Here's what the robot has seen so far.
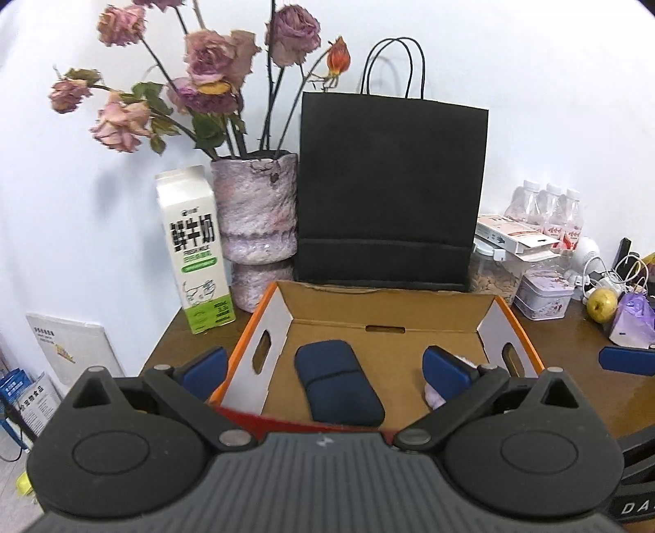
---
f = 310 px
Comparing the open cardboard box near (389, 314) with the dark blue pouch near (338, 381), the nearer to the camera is the dark blue pouch.
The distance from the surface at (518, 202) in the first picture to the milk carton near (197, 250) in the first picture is 22 inches.
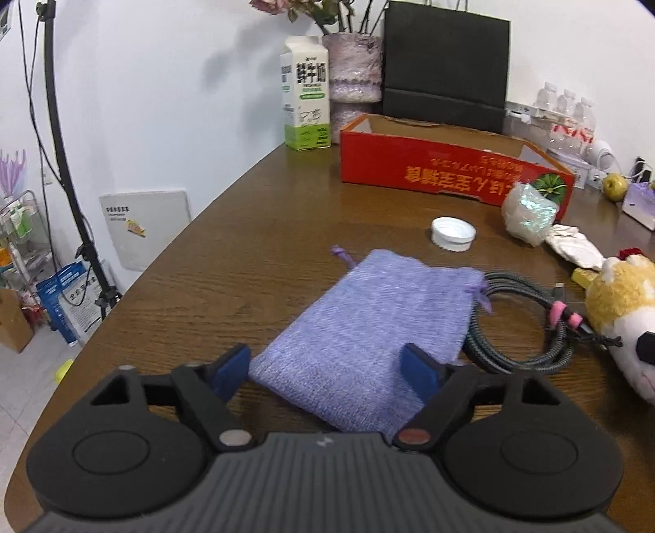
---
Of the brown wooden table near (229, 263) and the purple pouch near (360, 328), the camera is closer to the purple pouch.
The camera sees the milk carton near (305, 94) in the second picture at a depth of 19 inches.
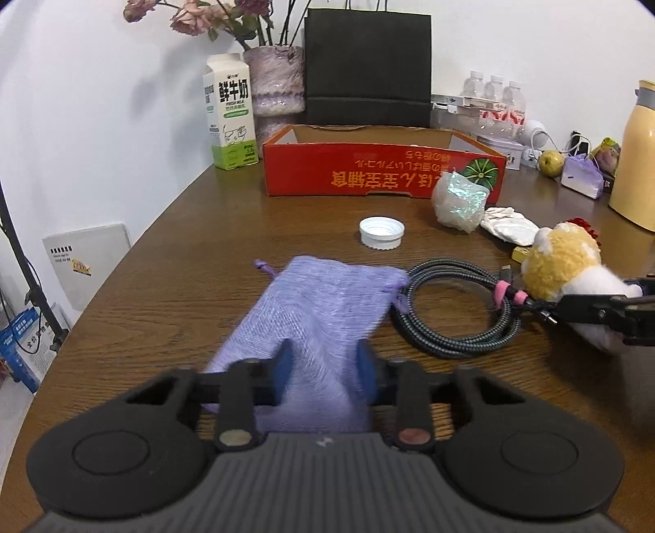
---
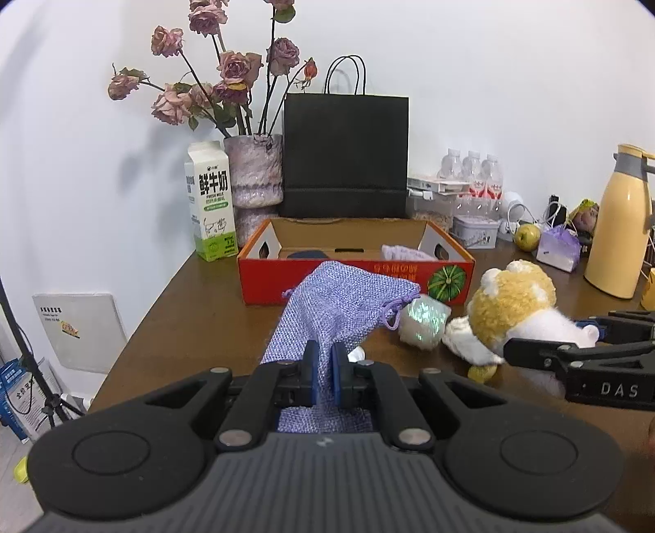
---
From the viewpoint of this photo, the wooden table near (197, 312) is 16 inches away.
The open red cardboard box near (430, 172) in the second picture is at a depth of 14 inches.
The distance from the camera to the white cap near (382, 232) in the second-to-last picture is 11 inches.
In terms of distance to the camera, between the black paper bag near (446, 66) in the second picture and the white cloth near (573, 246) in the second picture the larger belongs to the black paper bag.
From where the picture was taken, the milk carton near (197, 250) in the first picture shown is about 15 inches away.
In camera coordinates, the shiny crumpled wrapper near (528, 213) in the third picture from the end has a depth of 10 inches.
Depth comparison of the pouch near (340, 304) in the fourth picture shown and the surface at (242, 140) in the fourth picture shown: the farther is the surface at (242, 140) in the fourth picture shown.
